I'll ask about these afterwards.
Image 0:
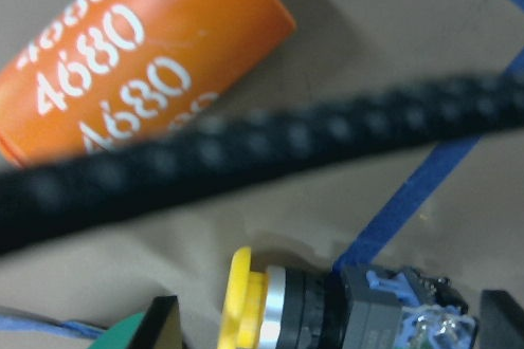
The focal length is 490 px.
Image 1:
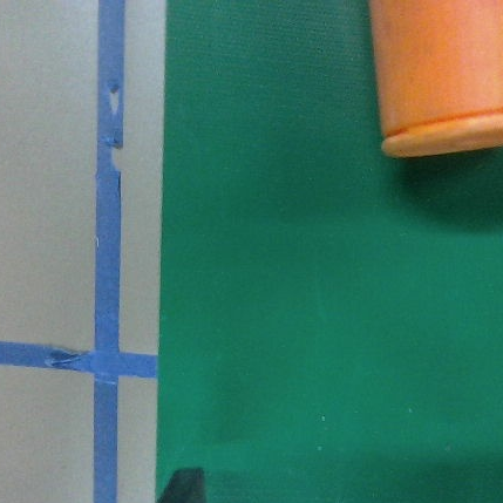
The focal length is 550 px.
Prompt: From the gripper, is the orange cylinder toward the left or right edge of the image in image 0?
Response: left

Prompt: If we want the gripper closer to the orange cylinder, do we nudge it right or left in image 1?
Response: right

